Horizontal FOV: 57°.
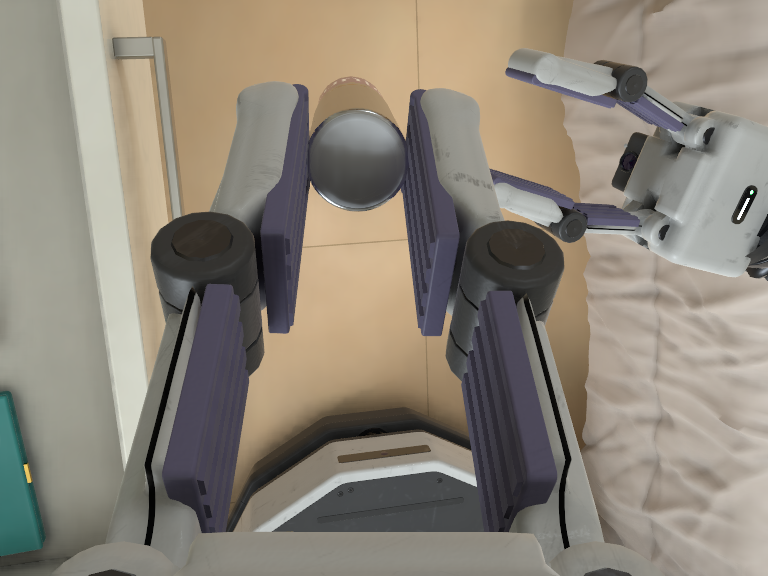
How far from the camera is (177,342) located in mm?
89

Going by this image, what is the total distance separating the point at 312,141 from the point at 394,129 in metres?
0.02

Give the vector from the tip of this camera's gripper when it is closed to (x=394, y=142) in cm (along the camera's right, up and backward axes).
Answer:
(0.7, 0.8, -0.4)

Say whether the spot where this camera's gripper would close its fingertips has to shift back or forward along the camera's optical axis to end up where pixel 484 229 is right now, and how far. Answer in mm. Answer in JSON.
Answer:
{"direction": "back", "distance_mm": 28}

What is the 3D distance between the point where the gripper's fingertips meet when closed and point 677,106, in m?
0.24

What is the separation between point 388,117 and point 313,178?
0.02 metres

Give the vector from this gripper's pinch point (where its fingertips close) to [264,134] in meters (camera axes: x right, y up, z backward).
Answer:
(-0.016, 0.006, 0.013)

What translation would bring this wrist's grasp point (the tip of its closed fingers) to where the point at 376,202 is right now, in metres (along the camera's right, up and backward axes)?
(0.004, -0.003, -0.008)

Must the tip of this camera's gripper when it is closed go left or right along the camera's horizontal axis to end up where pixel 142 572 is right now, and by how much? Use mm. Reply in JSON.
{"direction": "left", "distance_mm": 18}

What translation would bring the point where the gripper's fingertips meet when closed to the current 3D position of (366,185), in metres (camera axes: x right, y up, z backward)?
(0.002, 0.000, -0.007)

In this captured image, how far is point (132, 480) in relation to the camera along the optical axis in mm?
83

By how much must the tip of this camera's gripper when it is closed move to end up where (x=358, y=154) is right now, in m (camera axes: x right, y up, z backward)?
(0.000, 0.006, -0.005)

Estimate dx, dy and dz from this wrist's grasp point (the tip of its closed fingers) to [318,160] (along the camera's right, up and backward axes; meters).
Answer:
(-0.008, 0.005, -0.004)

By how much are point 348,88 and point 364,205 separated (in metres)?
0.04

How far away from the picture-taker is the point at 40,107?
0.49 m

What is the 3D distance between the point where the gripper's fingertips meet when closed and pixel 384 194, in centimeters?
0.9

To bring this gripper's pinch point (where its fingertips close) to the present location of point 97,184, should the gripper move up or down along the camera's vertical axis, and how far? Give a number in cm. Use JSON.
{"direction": "up", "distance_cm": 3.3}

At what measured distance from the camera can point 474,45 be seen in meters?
1.15

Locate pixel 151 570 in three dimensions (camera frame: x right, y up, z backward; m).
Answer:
(-0.022, -0.027, -0.068)

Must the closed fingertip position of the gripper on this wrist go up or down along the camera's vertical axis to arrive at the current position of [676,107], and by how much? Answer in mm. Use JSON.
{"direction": "up", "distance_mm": 62}
